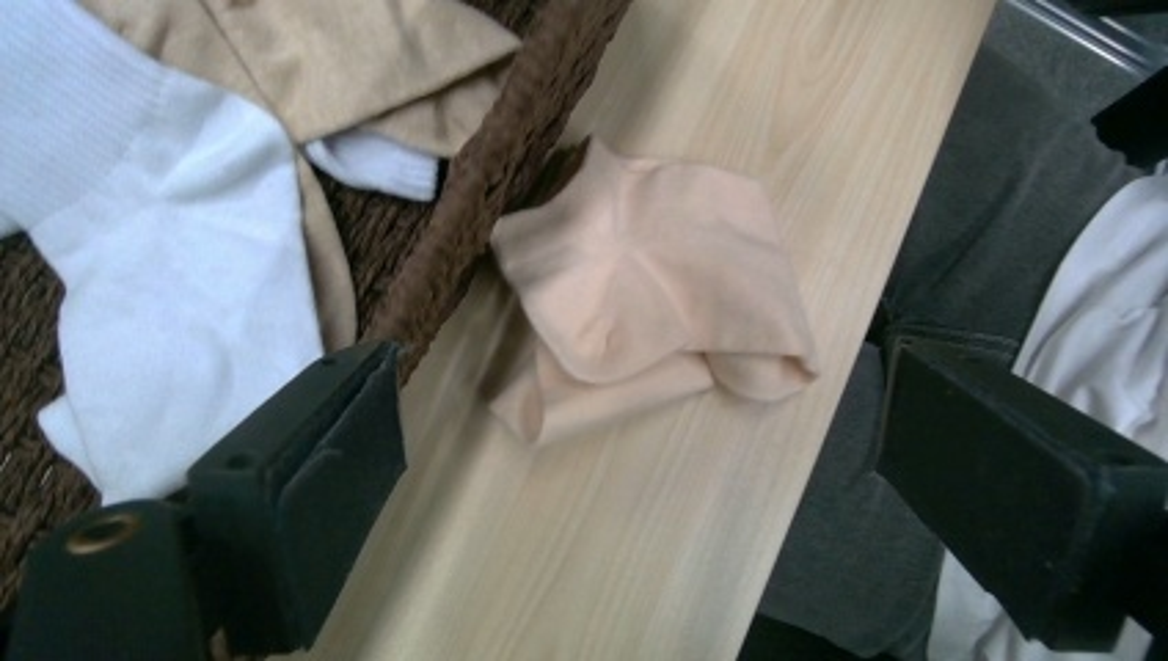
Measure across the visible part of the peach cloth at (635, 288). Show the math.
Physical size: about 10.4 cm
Opposite edges: (610, 149), (658, 407)
Size in pixels = sqrt((658 - 610)^2 + (407 - 149)^2) = 262 px
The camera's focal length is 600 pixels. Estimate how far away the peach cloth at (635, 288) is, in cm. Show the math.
Depth = focal length * physical size / size in pixels = 600 * 10.4 / 262 = 23.8 cm
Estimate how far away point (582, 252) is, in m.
0.22
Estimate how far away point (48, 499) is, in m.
0.20
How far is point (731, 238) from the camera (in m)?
0.23
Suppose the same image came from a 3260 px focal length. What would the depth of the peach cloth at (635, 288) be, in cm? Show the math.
Depth = focal length * physical size / size in pixels = 3260 * 10.4 / 262 = 129.4 cm
